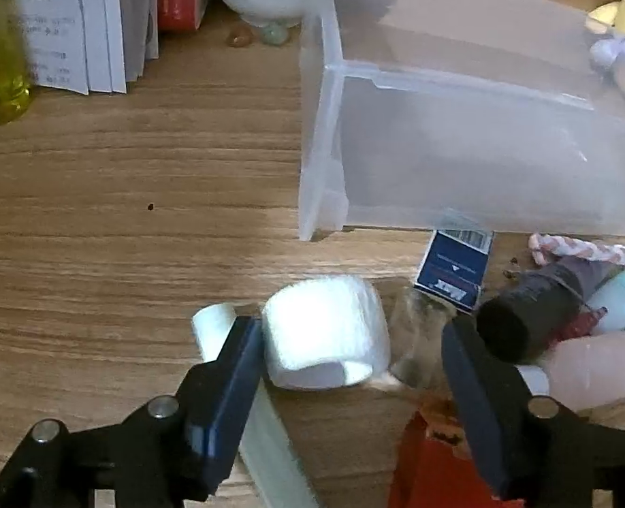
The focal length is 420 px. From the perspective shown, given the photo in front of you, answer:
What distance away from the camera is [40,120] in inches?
7.85

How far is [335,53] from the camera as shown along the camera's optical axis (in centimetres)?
11.0

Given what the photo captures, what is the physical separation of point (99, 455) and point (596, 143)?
0.18 meters

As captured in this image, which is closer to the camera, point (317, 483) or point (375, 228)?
point (317, 483)

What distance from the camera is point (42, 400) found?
12.2 cm

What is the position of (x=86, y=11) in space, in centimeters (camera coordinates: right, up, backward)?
(-12.3, 12.3, -16.9)

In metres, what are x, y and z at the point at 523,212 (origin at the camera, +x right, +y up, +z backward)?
(0.093, 0.017, -0.167)

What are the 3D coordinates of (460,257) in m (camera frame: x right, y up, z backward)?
(0.062, -0.002, -0.170)

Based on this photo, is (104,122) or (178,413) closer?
(178,413)

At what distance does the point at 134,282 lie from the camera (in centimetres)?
15.4

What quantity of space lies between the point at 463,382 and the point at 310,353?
0.140 ft

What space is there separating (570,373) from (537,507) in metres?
0.11

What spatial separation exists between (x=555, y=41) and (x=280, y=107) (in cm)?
21.0

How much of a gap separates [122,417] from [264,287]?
2.88 inches

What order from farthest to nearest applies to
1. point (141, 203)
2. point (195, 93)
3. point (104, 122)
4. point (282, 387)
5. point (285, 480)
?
point (195, 93) → point (104, 122) → point (141, 203) → point (282, 387) → point (285, 480)

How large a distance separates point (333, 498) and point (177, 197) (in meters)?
0.14

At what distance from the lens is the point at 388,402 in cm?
13.9

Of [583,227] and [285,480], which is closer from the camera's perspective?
[285,480]

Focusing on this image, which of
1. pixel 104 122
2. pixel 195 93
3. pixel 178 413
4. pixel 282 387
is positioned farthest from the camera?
pixel 195 93

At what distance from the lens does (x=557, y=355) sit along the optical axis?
0.440 feet

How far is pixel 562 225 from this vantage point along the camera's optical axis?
0.586ft

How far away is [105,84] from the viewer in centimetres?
20.8

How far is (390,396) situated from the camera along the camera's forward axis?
0.14m
